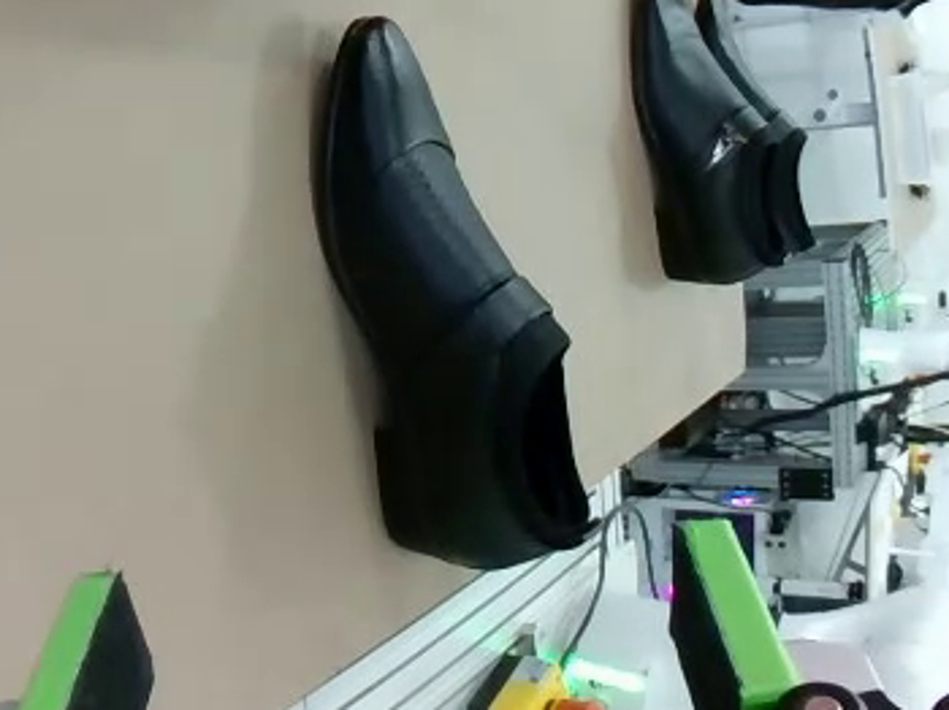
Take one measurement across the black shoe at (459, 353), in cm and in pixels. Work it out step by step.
Physical size ≈ 26.3 cm
Opposite edges: (382, 19), (508, 565)
Size in the image = √((508 - 382)² + (565 - 19)²) = 560 px
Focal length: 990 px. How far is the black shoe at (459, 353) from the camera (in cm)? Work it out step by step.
Distance from the camera = focal length × physical size / size in the image = 990 × 26.3 / 560 = 46.5 cm
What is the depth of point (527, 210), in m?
0.619
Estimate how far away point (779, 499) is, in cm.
272.1
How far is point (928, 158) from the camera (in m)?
2.548
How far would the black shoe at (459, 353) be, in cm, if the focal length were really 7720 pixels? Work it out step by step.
Distance from the camera = focal length × physical size / size in the image = 7720 × 26.3 / 560 = 362.6 cm
